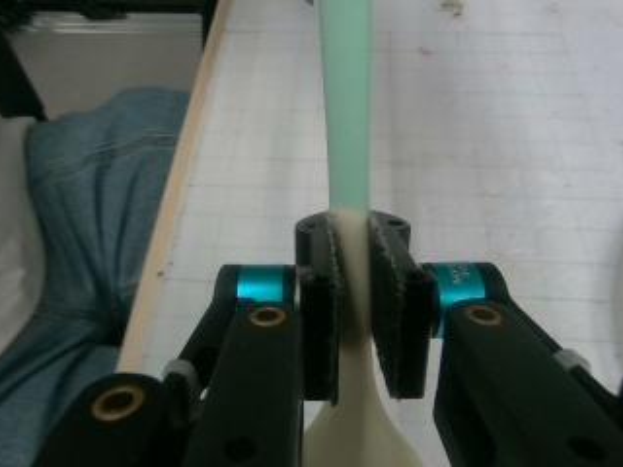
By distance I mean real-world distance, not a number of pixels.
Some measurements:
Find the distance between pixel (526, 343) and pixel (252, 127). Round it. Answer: About 23 centimetres
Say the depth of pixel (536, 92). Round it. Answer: About 27 centimetres
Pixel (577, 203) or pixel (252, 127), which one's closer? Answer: Pixel (577, 203)
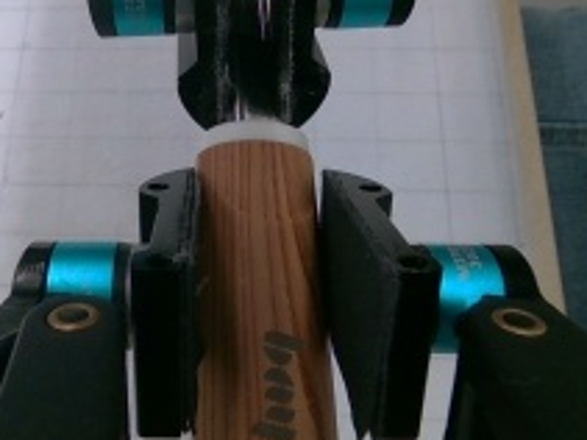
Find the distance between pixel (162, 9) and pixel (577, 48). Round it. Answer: About 30 centimetres
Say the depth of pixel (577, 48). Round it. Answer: About 33 centimetres
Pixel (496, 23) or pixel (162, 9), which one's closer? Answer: Pixel (162, 9)
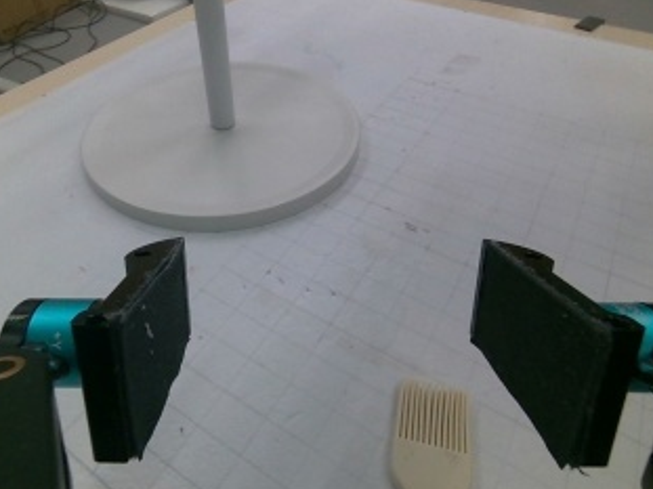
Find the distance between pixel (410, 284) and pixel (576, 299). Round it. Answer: About 18 centimetres
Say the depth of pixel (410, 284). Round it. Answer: About 26 centimetres
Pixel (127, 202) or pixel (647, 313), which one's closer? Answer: Pixel (647, 313)
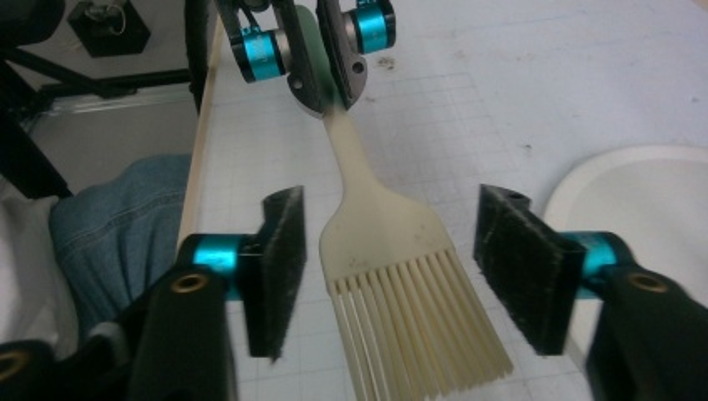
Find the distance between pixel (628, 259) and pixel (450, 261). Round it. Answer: About 3 centimetres
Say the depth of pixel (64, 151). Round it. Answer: About 121 centimetres
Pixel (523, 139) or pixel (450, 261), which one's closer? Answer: Pixel (450, 261)
